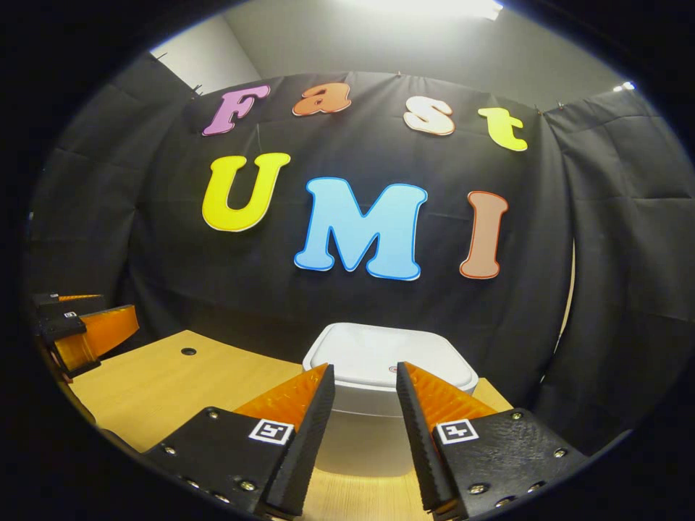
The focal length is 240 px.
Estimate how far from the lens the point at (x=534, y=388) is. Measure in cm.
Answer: 53.2 centimetres
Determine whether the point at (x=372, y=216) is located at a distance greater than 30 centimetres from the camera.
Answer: yes
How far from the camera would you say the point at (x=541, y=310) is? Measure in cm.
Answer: 55.3 centimetres
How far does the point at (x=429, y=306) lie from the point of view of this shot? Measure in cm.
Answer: 60.9 centimetres
